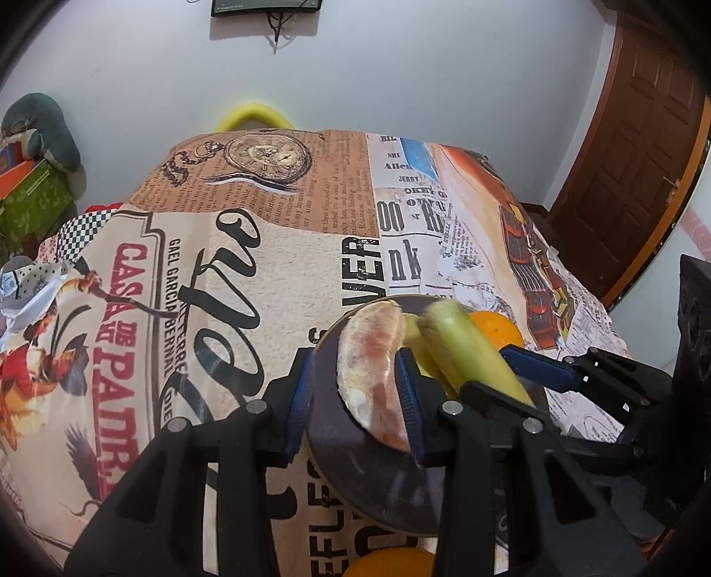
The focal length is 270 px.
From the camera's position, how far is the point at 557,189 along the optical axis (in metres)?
1.601

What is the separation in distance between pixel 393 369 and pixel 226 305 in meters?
0.135

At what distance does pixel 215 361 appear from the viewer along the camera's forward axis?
0.553 feet

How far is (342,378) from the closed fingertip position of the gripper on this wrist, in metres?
0.044

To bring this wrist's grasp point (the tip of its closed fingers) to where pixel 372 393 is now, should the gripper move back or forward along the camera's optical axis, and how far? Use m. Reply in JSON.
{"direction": "forward", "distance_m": 0.029}

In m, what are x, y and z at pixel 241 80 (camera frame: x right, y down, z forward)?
(-0.437, -0.789, 0.759)

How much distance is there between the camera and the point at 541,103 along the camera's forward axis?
3.553ft

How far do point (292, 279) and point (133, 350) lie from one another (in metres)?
0.155

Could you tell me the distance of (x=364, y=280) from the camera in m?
0.259

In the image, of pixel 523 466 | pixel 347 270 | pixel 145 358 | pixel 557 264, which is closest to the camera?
pixel 523 466

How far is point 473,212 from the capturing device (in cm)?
34.9

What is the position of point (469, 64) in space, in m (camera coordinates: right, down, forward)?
(0.536, -1.046, 0.886)

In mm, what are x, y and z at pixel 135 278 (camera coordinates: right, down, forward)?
(-211, -7, 199)

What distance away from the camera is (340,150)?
40.3cm

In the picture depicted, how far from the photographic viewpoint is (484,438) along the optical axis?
0.060 metres

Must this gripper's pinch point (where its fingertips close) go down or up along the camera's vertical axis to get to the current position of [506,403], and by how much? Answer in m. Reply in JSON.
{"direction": "down", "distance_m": 0.021}

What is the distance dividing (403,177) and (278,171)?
7.11 inches

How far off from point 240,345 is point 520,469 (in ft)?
0.608

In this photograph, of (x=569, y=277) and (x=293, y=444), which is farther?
(x=569, y=277)

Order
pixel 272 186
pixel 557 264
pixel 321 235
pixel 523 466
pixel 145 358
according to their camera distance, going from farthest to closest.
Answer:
pixel 557 264 > pixel 272 186 > pixel 321 235 > pixel 145 358 > pixel 523 466

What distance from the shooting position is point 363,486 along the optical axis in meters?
0.124

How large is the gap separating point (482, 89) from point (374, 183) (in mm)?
1216

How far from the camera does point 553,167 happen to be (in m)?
1.509

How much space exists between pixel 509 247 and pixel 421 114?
1061 millimetres

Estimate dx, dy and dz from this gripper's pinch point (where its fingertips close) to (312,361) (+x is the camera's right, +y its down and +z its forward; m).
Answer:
(-0.018, -0.003, -0.019)
